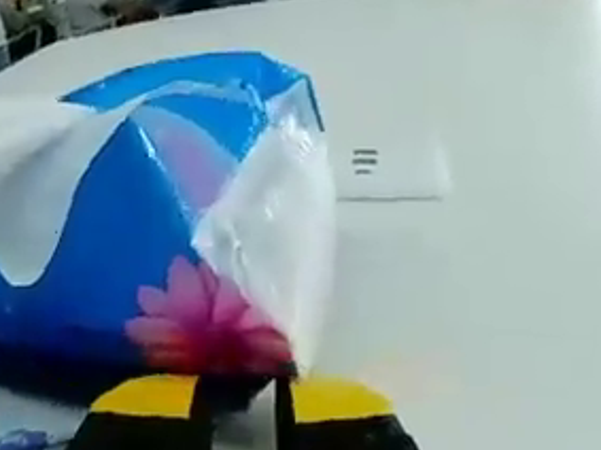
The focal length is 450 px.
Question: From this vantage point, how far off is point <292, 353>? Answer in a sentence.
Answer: It's roughly 0.097 m from the lens.

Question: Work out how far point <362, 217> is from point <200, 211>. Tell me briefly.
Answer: Around 0.121 m.

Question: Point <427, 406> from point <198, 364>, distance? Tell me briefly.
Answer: 0.071 m

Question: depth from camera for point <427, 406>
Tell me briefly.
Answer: Roughly 0.126 m.

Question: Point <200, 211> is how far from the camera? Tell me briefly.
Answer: Estimated at 0.093 m.

